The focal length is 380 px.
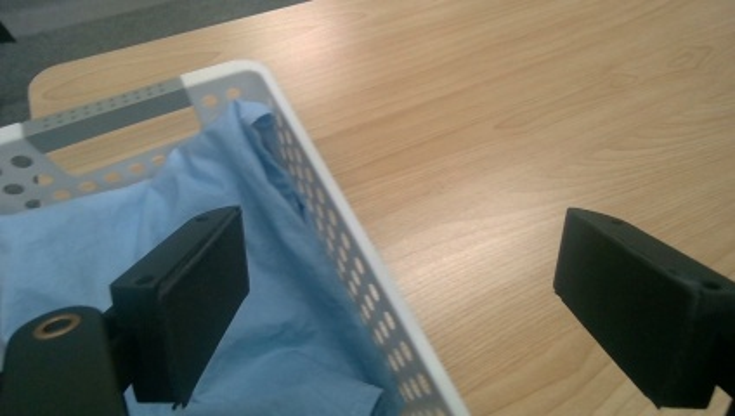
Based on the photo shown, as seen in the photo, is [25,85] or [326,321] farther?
[25,85]

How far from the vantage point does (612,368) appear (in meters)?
0.215

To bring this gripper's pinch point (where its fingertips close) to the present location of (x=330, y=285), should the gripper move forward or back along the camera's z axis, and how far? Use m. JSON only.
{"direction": "forward", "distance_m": 0.078}

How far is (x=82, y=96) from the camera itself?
29.7 centimetres

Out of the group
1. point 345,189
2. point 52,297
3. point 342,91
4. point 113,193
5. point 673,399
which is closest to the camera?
point 673,399

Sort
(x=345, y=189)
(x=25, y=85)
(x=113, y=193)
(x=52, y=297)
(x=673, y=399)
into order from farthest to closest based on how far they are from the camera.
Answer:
(x=25, y=85) > (x=345, y=189) > (x=113, y=193) > (x=52, y=297) > (x=673, y=399)

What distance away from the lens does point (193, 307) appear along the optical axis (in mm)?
72

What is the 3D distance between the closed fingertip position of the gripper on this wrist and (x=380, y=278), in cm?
4.9

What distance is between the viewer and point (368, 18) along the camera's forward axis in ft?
1.175

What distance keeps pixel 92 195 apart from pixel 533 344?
27.8 cm

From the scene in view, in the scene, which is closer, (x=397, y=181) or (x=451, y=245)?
(x=451, y=245)

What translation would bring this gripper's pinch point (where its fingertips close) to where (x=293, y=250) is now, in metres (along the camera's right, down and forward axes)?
(-0.048, 0.014, 0.081)

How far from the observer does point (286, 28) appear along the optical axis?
345 mm

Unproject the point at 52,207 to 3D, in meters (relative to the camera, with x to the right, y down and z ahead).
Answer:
(-0.167, -0.001, 0.198)

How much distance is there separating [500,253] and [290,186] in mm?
141

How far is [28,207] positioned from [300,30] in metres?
0.248

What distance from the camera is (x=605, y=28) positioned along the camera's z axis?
14.52 inches

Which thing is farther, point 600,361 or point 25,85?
point 25,85

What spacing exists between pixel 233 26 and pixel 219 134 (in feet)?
0.636

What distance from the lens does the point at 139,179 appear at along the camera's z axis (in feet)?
0.764

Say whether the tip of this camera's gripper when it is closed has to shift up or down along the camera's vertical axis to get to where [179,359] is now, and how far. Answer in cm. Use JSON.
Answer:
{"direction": "down", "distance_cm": 2.0}

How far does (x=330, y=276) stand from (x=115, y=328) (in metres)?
0.132

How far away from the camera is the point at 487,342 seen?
0.718 ft

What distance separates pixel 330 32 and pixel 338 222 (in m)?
0.240

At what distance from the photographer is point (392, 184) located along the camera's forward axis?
0.268 metres

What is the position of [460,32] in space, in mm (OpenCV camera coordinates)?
(88, -167, 355)

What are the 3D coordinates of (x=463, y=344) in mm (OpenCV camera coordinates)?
(56, 79, 218)
